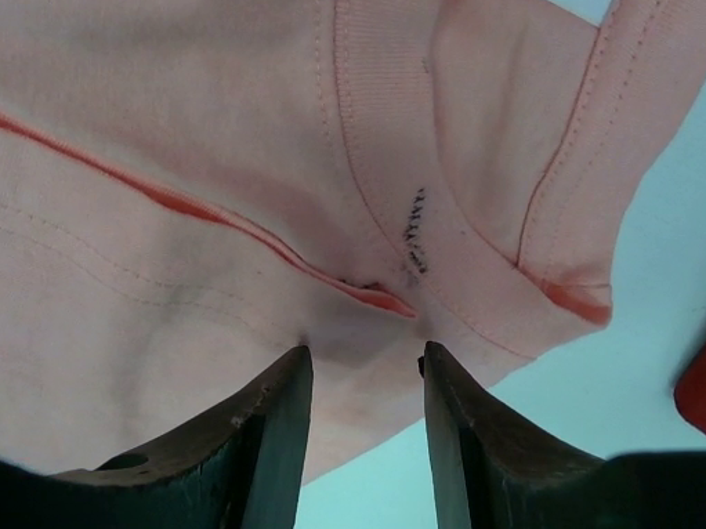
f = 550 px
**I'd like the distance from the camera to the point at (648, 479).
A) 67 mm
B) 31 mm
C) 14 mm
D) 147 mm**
B) 31 mm

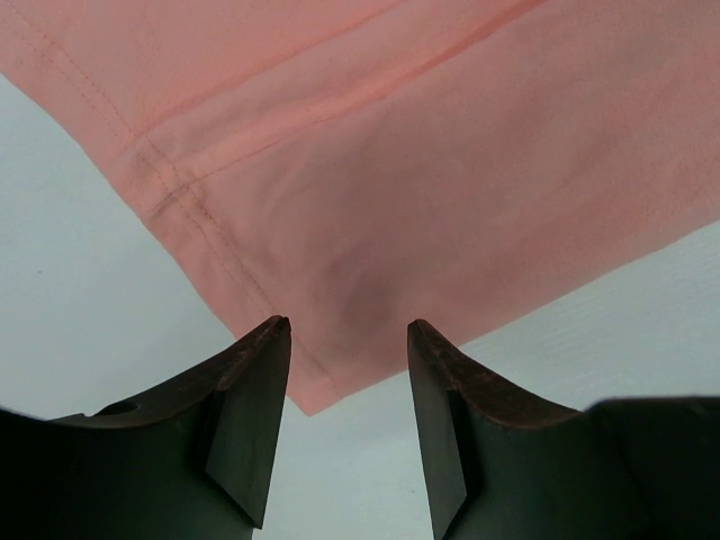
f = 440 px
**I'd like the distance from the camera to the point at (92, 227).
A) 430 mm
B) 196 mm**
B) 196 mm

